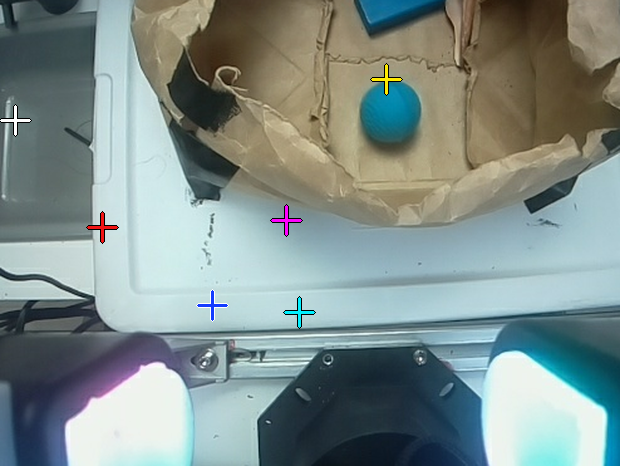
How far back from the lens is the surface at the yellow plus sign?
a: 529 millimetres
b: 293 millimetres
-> b: 293 millimetres
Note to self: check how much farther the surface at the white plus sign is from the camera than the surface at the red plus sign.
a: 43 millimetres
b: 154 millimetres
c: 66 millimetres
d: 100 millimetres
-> c: 66 millimetres
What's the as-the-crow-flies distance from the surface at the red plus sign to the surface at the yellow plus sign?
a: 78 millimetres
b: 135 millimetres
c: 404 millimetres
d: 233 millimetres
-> d: 233 millimetres
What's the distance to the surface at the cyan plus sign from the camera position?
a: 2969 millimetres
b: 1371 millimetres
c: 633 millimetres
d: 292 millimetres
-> d: 292 millimetres
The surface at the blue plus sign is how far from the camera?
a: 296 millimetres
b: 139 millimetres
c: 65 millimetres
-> a: 296 millimetres
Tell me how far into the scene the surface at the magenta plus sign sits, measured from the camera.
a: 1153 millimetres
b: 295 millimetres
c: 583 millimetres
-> b: 295 millimetres
